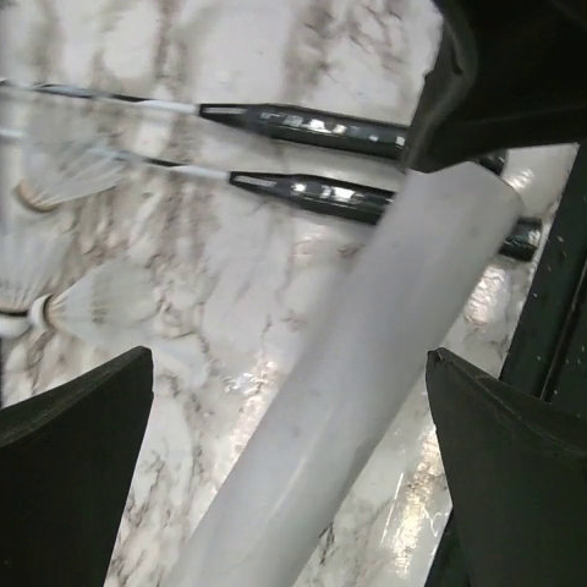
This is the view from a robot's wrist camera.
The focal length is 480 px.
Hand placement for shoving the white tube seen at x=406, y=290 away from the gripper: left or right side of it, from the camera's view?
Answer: left
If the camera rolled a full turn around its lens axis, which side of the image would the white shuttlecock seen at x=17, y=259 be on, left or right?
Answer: left
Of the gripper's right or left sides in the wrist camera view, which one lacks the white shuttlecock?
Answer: right
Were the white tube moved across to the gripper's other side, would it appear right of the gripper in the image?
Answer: no
